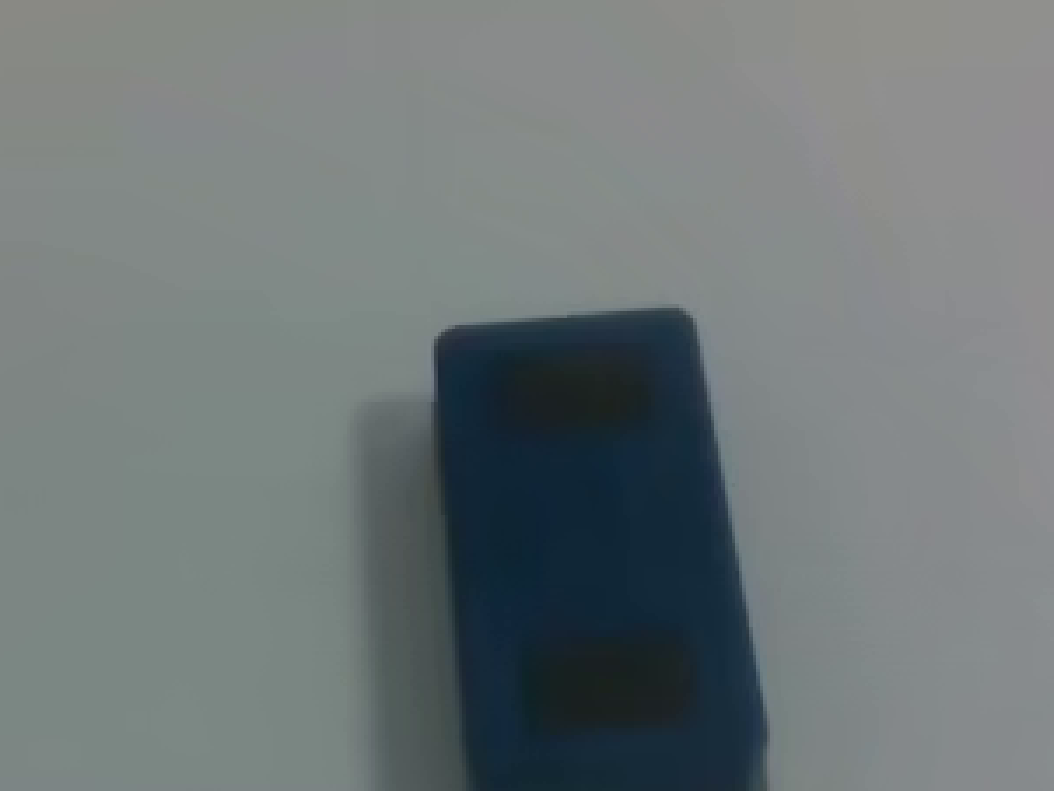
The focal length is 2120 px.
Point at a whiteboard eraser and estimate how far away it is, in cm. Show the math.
Location: (593, 572)
Opposite edges: (448, 592), (738, 566)
Apparent size = √((738 - 448)² + (592 - 566)²) = 291 px
True size ≈ 5.5 cm
Distance = focal length · true size / apparent size = 2120 · 5.5 / 291 = 40.1 cm
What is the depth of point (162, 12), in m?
0.539
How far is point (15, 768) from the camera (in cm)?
43.7
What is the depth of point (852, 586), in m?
0.438
